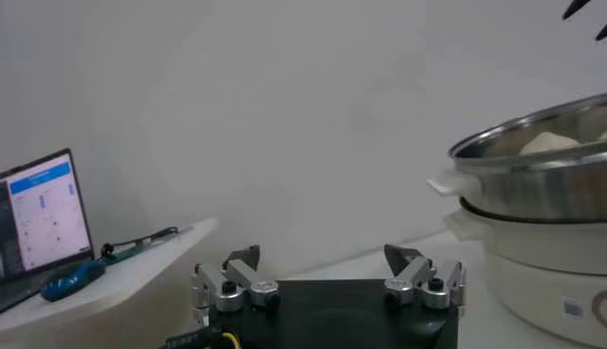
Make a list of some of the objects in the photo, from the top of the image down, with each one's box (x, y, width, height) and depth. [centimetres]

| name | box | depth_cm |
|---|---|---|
| metal steamer pot | [428, 94, 179, 129] | 34.3 |
| laptop | [0, 149, 94, 163] | 68.9 |
| white electric cooker | [445, 209, 162, 139] | 32.6 |
| blue computer mouse | [41, 260, 65, 42] | 43.4 |

